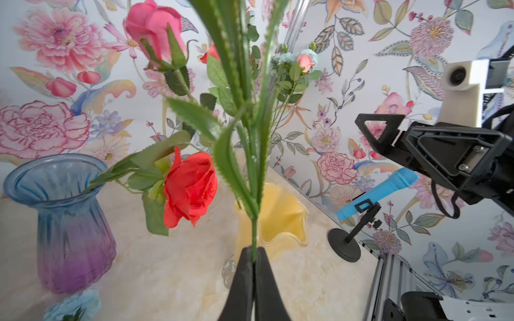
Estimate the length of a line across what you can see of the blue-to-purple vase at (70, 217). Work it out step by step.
Actual size ≈ 22.6 cm
Endpoints: (46, 156), (96, 280)
Apparent size = √((96 - 46)² + (280 - 156)²) = 134 px
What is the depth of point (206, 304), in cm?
37.2
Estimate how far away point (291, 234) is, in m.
0.287
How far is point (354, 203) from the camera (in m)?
0.545
